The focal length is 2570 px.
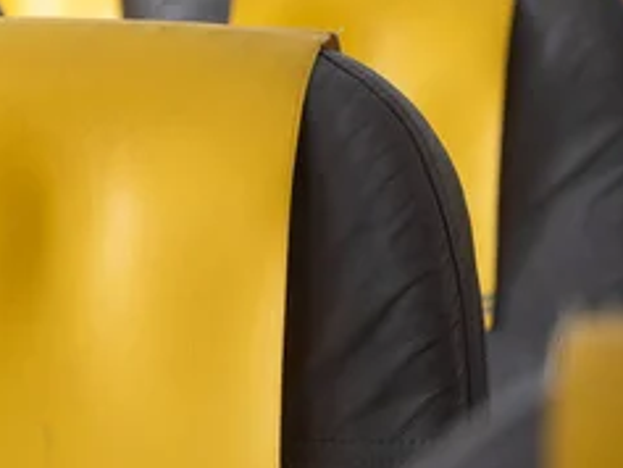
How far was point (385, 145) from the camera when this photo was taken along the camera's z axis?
2.28 m

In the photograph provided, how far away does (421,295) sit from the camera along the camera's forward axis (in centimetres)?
228

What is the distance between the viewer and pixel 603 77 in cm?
321

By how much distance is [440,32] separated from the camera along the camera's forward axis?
10.5 feet

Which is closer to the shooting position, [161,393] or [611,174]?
[161,393]

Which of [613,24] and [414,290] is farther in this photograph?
[613,24]

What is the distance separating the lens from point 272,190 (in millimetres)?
2258

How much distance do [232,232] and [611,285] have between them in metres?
1.10

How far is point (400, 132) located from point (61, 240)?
314 millimetres

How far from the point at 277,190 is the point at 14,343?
0.27 m

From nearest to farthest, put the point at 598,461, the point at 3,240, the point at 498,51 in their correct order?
the point at 598,461
the point at 3,240
the point at 498,51

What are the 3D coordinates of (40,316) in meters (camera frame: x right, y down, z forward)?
(-0.24, 0.07, 2.26)

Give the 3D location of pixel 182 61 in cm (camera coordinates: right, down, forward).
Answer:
(-12, -16, 233)

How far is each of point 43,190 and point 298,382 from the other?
0.28m

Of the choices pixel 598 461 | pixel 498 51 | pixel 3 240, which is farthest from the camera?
pixel 498 51

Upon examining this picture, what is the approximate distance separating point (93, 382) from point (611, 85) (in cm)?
114

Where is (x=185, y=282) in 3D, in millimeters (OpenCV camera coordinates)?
(-111, 43, 2267)

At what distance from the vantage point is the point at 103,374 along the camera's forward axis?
2.26 m

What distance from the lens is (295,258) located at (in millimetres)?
2293

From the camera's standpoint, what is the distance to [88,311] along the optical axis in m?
2.26

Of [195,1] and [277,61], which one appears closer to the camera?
[277,61]

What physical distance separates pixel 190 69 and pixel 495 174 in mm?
920

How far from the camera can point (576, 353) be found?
1.16 m
